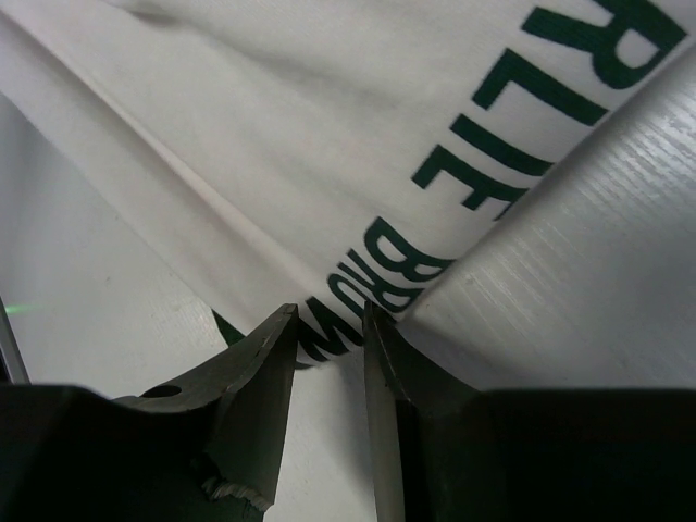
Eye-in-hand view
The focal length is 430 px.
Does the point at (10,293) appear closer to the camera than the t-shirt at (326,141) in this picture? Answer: No
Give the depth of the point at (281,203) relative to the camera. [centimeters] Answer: About 14 cm
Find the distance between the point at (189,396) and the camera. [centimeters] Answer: About 7 cm
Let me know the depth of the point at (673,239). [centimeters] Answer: About 10 cm
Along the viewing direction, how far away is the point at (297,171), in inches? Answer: About 5 in
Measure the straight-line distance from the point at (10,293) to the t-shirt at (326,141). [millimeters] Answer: About 446 mm
